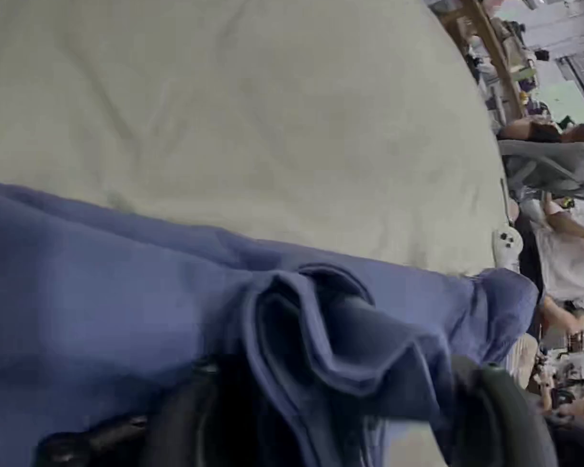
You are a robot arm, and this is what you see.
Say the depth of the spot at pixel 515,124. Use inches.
about 37.4in
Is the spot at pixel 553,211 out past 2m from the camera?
no
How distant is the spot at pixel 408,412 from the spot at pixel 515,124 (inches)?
about 58.6in
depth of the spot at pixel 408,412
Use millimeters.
about 65mm
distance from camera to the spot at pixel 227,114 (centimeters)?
about 12.3cm
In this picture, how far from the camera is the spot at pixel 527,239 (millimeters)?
about 950mm
